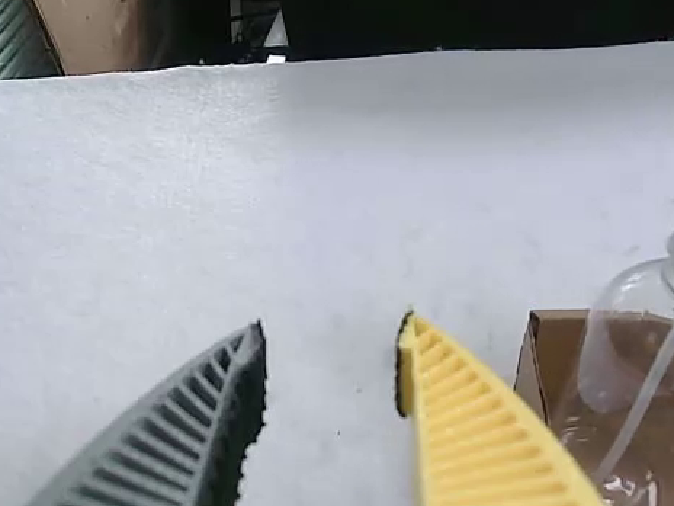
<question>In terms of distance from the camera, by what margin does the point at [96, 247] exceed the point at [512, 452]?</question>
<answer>about 22.8cm</answer>
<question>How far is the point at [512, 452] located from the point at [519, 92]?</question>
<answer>about 33.5cm</answer>
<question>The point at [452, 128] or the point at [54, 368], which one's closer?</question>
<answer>the point at [54, 368]</answer>
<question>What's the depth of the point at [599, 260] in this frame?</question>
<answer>about 30.0cm</answer>
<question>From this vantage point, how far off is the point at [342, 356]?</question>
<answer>about 27.1cm</answer>
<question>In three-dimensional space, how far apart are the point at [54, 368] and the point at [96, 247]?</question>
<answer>about 7.2cm</answer>
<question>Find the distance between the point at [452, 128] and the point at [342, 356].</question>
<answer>about 16.6cm</answer>
